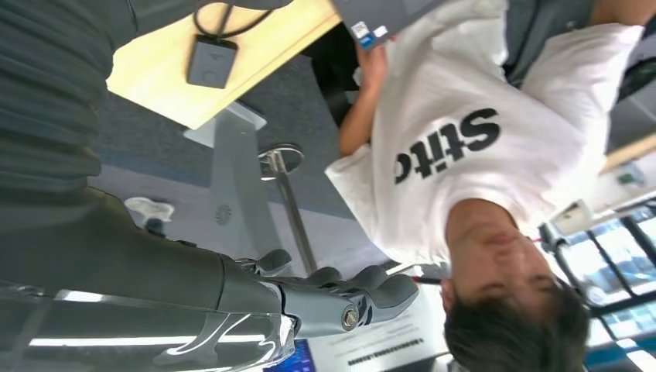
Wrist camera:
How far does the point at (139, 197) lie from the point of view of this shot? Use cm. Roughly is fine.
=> 215
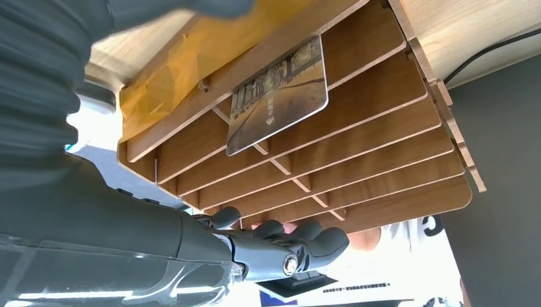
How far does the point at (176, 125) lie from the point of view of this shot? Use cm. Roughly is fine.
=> 19
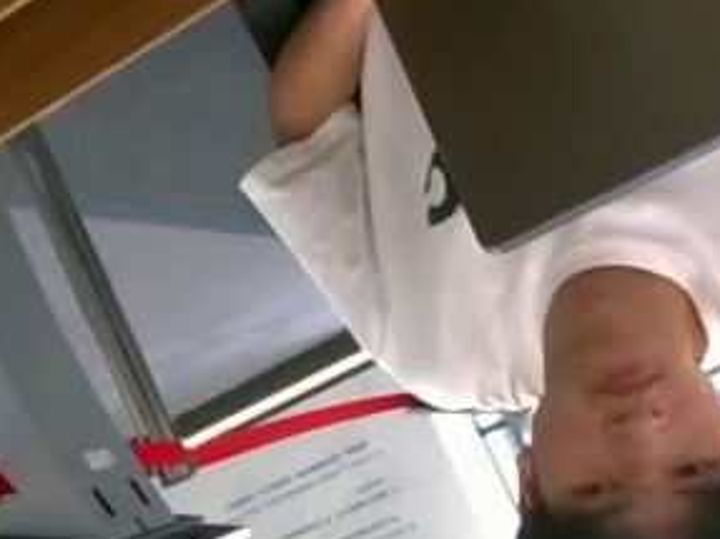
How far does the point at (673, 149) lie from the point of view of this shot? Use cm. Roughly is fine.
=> 33
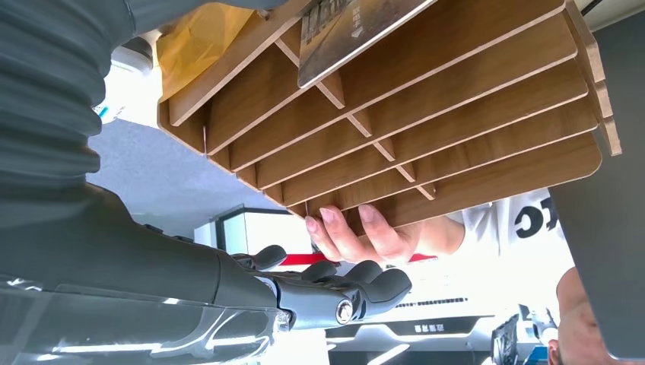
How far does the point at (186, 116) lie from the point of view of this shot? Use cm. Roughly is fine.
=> 20
